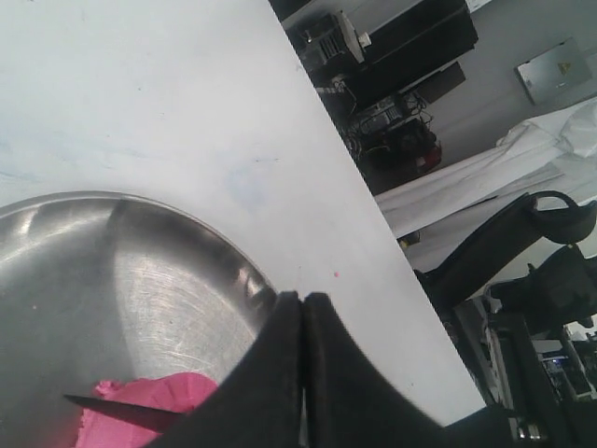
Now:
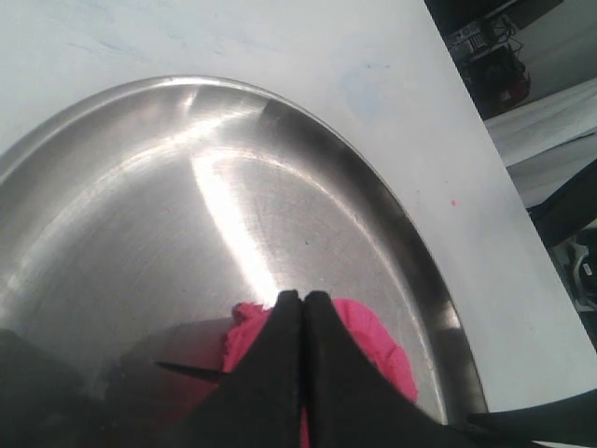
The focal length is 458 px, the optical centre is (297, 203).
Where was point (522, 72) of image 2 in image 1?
[434, 141]
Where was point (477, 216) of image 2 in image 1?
[358, 283]
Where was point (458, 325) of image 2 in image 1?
hidden
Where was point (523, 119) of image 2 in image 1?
[434, 184]
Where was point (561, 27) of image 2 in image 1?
[463, 102]
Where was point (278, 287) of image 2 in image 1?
[138, 365]
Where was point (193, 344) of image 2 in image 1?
[48, 418]
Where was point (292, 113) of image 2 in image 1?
[160, 214]
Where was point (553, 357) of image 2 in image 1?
[434, 408]
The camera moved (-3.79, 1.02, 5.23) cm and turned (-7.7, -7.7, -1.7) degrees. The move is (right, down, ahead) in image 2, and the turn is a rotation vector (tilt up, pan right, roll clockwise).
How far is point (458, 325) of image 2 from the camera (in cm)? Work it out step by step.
In image 1: hidden, so can't triangulate
Depth by eye ≈ 25.9 cm
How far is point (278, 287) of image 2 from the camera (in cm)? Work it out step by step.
In image 1: (138, 365)
Lens distortion: small
Corrected for the turn = (138, 365) rotated by (7.7, 7.7, 1.7) degrees = (205, 290)
Disparity in x = 205 - 278 = -73 px
Pixels from centre = 205 - 297 = -92 px
Depth = (focal length · move right - pixels from centre · move ahead) / disparity = (458 · (-3.79) - (-92) · 5.23) / (-73) = (-1735.82 - (-481.16)) / (-73) = -1254.66 / (-73) = 17.2 cm
